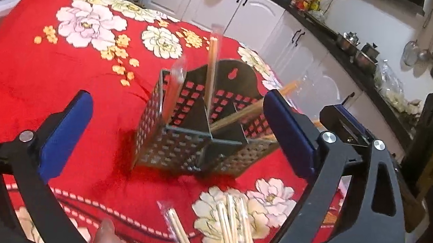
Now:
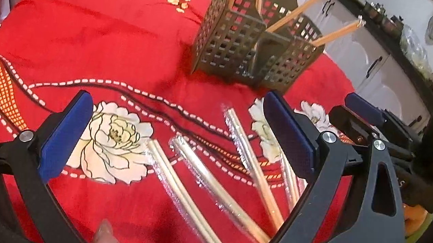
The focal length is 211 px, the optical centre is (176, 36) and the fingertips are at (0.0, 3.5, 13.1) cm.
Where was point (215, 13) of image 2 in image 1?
[152, 121]
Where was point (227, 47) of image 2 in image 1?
[168, 151]
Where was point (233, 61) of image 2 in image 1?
[176, 160]
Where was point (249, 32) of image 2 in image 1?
[191, 142]
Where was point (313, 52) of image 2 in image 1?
[268, 147]
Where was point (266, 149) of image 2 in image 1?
out of view
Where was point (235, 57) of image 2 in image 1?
[177, 157]
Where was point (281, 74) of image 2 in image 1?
[233, 164]
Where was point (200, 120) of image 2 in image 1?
[137, 224]
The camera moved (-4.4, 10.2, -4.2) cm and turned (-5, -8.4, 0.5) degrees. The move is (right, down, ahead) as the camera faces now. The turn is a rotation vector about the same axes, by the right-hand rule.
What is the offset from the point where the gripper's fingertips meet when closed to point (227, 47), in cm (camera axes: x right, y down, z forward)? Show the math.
Match in image 1: (168, 151)
Lens distortion: too large to triangulate
Depth ≈ 27.1 cm
Right of the camera ≈ 6.7 cm
Down from the camera ≈ 1.4 cm
Offset = (right, down, depth) - fingertips = (6.7, 1.4, 27.1) - (0.0, 3.5, 13.1) = (6.7, -2.1, 14.0) cm
If I closed now, would that point be between the fingertips? no
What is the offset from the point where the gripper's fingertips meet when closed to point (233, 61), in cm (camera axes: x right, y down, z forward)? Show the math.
Match in image 1: (176, 160)
Lens distortion: too large to triangulate
Depth ≈ 28.5 cm
Right of the camera ≈ 7.9 cm
Down from the camera ≈ 3.5 cm
Offset = (right, down, depth) - fingertips = (7.9, 3.5, 28.5) - (0.0, 3.5, 13.1) = (7.9, 0.0, 15.4) cm
If I closed now, would that point be between the fingertips? no
